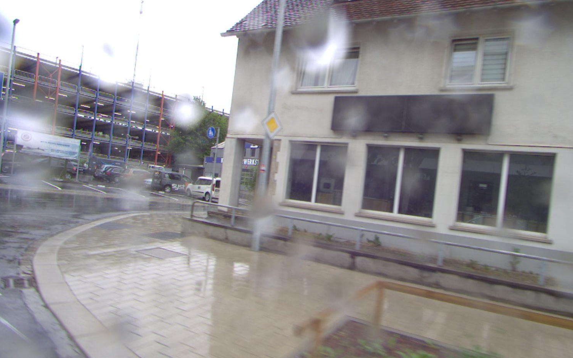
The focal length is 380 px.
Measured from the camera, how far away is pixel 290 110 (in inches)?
500

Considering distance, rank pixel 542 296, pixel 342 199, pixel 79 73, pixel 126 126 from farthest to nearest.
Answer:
pixel 126 126, pixel 79 73, pixel 342 199, pixel 542 296

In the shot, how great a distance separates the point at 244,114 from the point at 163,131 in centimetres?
5868

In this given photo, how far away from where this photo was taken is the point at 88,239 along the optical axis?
26.4ft

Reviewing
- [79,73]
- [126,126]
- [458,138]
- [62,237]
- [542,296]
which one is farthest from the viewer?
[126,126]

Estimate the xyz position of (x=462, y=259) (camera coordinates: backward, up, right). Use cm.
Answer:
(-949, -202, 458)

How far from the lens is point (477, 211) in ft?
31.5

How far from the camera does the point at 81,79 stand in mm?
60841

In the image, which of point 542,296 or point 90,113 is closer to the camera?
point 542,296

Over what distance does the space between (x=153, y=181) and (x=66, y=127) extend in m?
45.6

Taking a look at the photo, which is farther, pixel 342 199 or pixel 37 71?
pixel 37 71

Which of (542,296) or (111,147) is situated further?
(111,147)

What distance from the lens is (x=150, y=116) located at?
68719 millimetres

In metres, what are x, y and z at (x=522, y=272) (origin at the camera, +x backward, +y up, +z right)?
(-8.82, -2.20, 5.78)

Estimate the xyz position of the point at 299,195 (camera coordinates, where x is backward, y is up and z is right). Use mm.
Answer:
(-16132, -693, 570)

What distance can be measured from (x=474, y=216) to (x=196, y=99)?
64.7 m

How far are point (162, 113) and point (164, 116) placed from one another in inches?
27.8

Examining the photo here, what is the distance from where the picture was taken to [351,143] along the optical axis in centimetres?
1144

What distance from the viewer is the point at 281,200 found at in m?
12.6

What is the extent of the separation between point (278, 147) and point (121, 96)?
65.7 metres

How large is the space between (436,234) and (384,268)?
4.10 meters

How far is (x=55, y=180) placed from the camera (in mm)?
26354

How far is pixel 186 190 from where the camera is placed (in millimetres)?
32124
